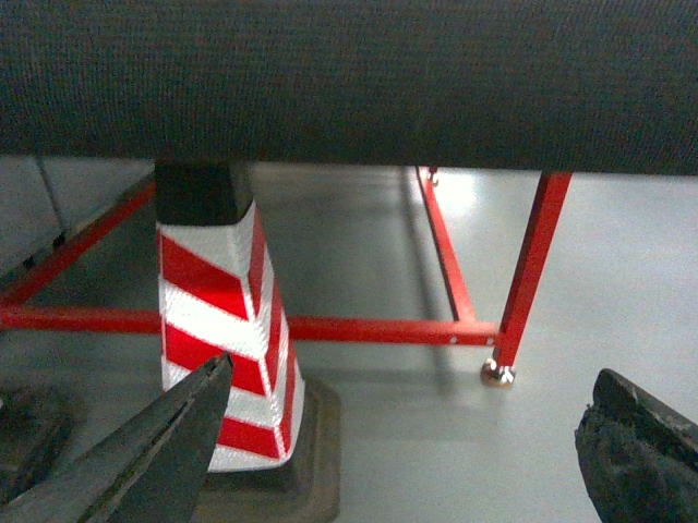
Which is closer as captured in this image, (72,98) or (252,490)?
(72,98)

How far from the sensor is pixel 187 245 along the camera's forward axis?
54.3 cm

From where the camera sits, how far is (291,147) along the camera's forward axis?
0.506 ft

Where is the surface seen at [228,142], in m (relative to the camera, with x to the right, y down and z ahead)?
(-0.045, -0.045, 0.152)

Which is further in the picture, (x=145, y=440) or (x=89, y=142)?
(x=89, y=142)

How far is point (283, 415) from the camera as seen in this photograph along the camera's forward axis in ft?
2.26

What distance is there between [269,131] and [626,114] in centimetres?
11.8

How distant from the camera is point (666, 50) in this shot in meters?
0.13

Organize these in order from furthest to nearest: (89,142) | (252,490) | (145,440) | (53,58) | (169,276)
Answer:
(252,490) > (169,276) > (89,142) > (53,58) > (145,440)

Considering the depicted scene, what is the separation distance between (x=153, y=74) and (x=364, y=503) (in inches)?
31.23

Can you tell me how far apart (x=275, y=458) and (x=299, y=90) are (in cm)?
67.3

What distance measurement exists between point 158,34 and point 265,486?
2.423 ft

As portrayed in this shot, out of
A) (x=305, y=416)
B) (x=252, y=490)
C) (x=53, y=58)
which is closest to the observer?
(x=53, y=58)

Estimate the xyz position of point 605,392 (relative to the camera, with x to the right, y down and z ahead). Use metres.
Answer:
(0.053, 0.026, 0.093)

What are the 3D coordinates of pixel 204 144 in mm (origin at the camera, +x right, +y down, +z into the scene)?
(-54, -45, 153)

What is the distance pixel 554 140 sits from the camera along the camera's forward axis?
0.15 meters

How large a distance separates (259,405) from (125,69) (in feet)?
1.93

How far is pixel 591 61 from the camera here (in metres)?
0.13

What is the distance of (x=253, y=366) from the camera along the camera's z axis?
0.62 m

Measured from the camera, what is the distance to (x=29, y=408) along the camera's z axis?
82.8 centimetres

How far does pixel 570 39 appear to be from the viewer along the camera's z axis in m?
0.13

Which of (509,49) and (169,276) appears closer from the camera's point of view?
(509,49)

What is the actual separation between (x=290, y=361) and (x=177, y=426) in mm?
694
